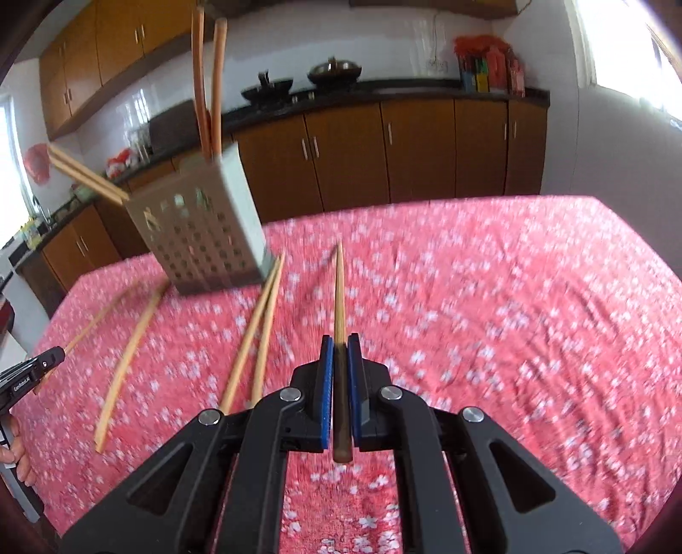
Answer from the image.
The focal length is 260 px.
Give the depth of point <538, 139> relative to the camera. Use centimeters. Format: JSON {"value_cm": 118.2}
So how far away from us is point <148, 170> in this picture (centimeters)? Format: JSON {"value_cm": 112.3}
From where this photo was taken, how far away is point <406, 58> (centimeters)? Format: JSON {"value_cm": 132.5}
Work out how far point <245, 226> is from point <148, 170>. Use centimeters. Format: JSON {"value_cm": 145.8}
Give the depth of point <146, 269> relative to the camera. Use centimeters. Format: JSON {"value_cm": 36.4}
Point <245, 226> or point <406, 200>: which one is nearer the camera? Format: JSON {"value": "point <245, 226>"}
At what distance from the camera does point <266, 381> appear (centimeters)? Format: JSON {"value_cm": 18.9}
